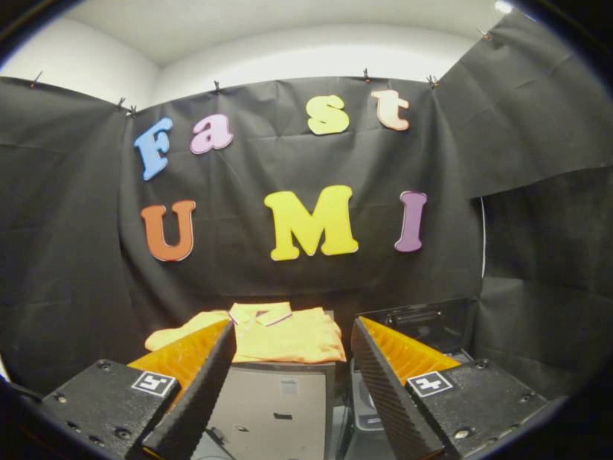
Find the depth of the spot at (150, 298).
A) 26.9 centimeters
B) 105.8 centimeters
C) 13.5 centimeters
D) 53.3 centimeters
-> B
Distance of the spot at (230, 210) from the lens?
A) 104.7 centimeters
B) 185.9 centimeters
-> A
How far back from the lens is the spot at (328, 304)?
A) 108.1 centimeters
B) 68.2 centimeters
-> A
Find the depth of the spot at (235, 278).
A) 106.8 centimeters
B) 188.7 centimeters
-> A
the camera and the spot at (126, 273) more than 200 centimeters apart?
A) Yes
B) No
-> B
